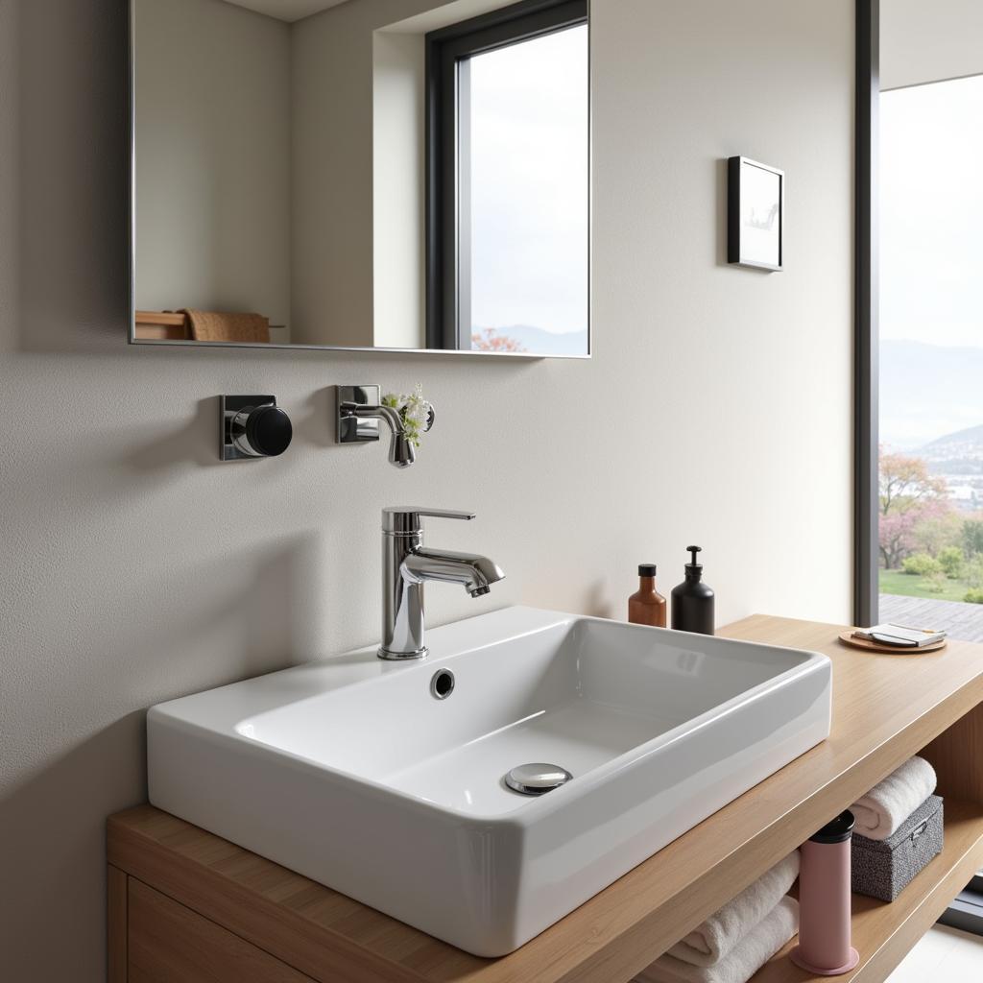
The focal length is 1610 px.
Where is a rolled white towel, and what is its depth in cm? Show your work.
Pixel: (737, 916)
Endpoints: (683, 961), (799, 863)
Apparent size = √((799 - 683)² + (961 - 863)²) = 152 px
True size ≈ 18.5 cm
Depth = focal length · true size / apparent size = 1610 · 18.5 / 152 = 196.0 cm
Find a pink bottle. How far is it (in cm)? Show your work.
Pixel: (825, 900)
Endpoints: (821, 975), (843, 812)
Apparent size = √((843 - 821)² + (975 - 812)²) = 164 px
True size ≈ 21.1 cm
Depth = focal length · true size / apparent size = 1610 · 21.1 / 164 = 207.1 cm
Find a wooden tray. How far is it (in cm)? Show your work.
Pixel: (888, 648)
Endpoints: (840, 640), (943, 648)
Apparent size = √((943 - 840)² + (648 - 640)²) = 103 px
True size ≈ 16.4 cm
Depth = focal length · true size / apparent size = 1610 · 16.4 / 103 = 256.3 cm
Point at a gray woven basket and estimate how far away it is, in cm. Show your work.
Pixel: (898, 853)
Endpoints: (855, 891), (941, 813)
Apparent size = √((941 - 855)² + (891 - 813)²) = 116 px
True size ≈ 16.2 cm
Depth = focal length · true size / apparent size = 1610 · 16.2 / 116 = 224.8 cm
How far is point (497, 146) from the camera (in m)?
2.257
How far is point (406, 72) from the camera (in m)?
2.092
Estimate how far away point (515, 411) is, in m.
2.346
